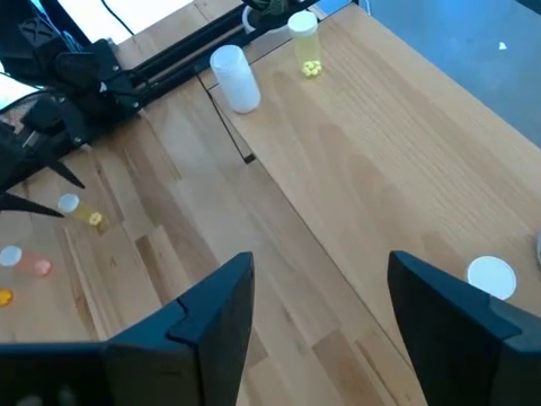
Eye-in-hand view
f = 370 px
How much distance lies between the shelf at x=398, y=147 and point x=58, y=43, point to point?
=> 473 mm
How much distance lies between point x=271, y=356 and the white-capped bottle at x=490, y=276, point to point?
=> 282 mm
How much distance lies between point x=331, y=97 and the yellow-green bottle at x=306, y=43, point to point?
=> 58 mm
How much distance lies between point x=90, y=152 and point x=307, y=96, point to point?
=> 413 mm
